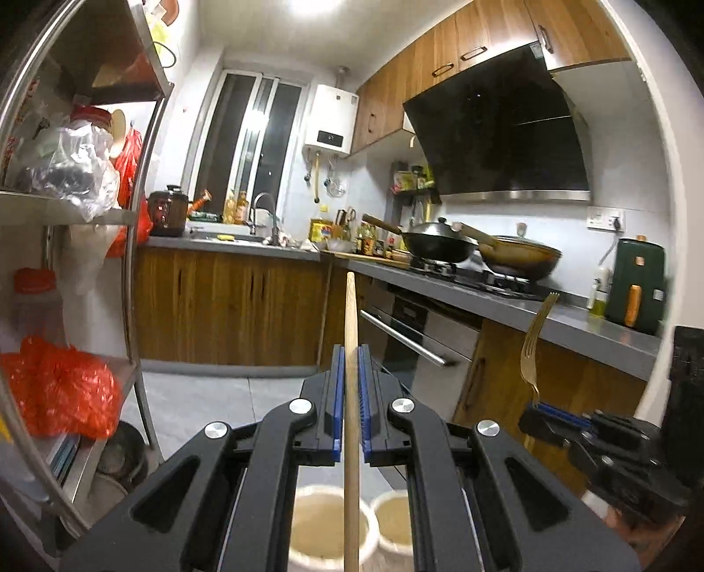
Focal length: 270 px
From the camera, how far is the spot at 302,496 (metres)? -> 0.17 metres
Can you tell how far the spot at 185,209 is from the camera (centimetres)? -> 132 centimetres
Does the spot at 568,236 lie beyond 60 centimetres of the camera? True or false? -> true
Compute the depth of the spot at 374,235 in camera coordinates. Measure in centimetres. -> 181 centimetres
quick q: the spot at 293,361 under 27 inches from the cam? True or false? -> false
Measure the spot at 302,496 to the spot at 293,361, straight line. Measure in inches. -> 57 inches
